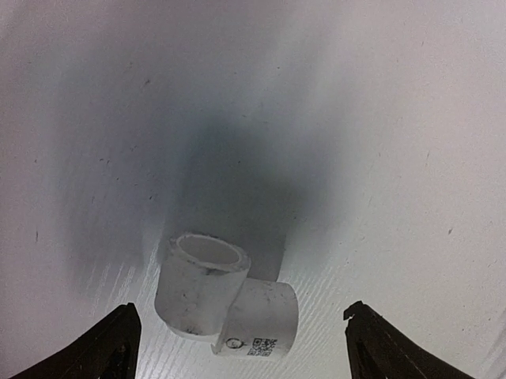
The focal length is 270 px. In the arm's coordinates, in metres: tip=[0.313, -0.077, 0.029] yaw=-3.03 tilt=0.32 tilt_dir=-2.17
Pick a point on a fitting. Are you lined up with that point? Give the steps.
Fitting: pixel (225, 304)
Going straight down, the gripper lands at: (247, 320)
Gap right in the image: about -0.008 m
Gap up in the image: about 0.009 m
Image right, in the arm's axes = (cos(yaw), sin(yaw)) = (cos(-3.03), sin(-3.03)) = (-0.994, -0.111)
Image up, in the arm's axes = (-sin(yaw), cos(yaw)) = (0.111, -0.994)
Move = gap right * image right + gap up * image up = -0.008 * (-0.994, -0.111) + 0.009 * (0.111, -0.994) = (0.009, -0.008) m
Goal = tip + move = (0.313, -0.077) + (0.009, -0.008) = (0.322, -0.085) m
Length of the move = sqrt(0.009^2 + (-0.008)^2) = 0.012 m
Lined up (within 0.02 m)? 0.012 < 0.02, so yes
